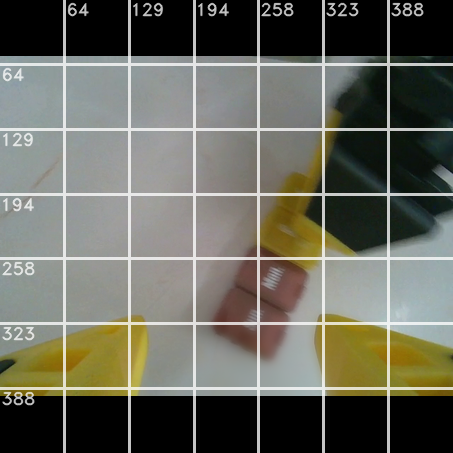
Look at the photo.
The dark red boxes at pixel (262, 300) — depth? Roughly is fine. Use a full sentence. The dark red boxes at pixel (262, 300) sits 16 cm from the camera.
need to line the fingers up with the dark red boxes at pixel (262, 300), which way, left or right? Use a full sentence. The side of the gripper that the dark red boxes at pixel (262, 300) is on is the right.
